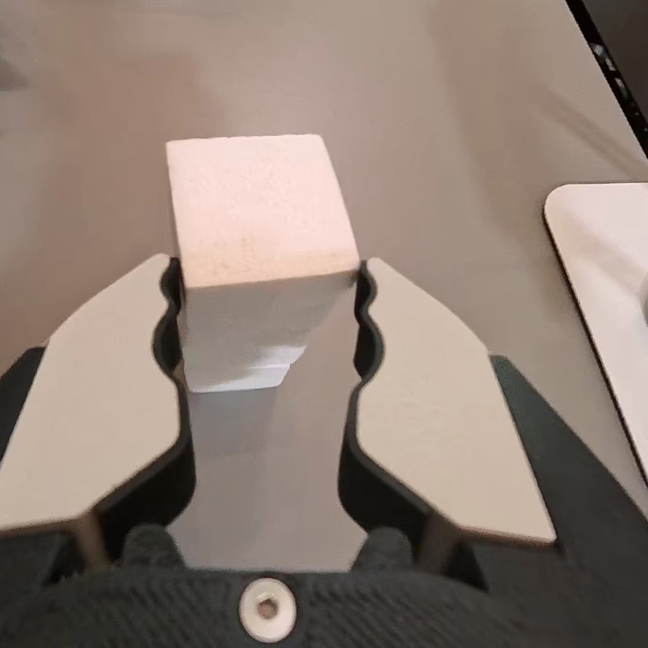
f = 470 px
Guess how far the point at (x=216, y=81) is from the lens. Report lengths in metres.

0.321m.

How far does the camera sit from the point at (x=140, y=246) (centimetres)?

26.8cm.

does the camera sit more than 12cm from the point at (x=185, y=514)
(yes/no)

Yes.

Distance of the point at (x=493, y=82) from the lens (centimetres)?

38.5cm.

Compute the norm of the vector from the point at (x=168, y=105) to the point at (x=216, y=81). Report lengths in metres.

0.042m.

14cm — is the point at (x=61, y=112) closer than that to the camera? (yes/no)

No.

